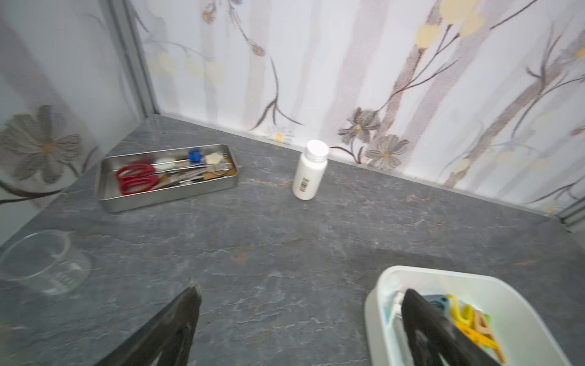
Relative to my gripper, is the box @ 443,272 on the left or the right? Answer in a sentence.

Horizontally, the box @ 443,272 is offset from the gripper to the right.

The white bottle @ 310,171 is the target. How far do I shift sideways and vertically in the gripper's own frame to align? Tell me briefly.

You'd move 0.023 metres right and 0.057 metres down.

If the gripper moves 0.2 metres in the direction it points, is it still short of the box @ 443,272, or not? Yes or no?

No

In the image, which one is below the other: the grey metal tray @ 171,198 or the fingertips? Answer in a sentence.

In the image, the fingertips are below the grey metal tray @ 171,198.

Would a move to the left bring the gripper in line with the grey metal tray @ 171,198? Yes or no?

Yes

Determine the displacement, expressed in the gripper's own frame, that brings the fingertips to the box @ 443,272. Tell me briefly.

Shift 0.210 metres right, 0.154 metres down and 0.144 metres forward.

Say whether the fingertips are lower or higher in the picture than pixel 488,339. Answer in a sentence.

The fingertips are higher in the picture.

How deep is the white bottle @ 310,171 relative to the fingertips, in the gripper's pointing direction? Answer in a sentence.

Along where the gripper points, the separation between its tips and the white bottle @ 310,171 is 0.259 metres.

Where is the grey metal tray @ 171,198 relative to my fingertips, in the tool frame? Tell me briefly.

Shift 0.208 metres left, 0.088 metres down and 0.227 metres forward.

